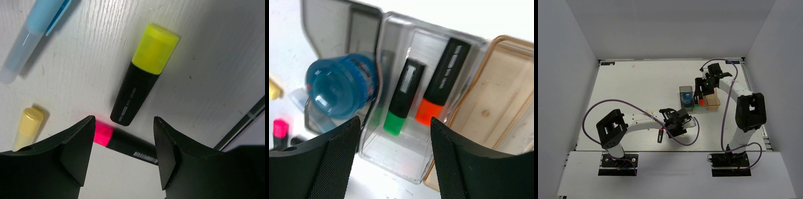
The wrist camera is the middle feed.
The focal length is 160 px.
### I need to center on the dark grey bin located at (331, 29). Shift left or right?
Left.

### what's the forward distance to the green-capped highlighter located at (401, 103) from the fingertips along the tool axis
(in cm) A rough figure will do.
Roughly 4 centimeters.

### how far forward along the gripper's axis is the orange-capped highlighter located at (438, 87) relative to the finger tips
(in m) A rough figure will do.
Roughly 0.04 meters.

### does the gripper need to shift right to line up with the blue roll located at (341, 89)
No.

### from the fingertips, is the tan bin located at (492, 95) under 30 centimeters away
Yes.

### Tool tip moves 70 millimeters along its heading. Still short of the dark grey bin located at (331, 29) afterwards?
Yes.

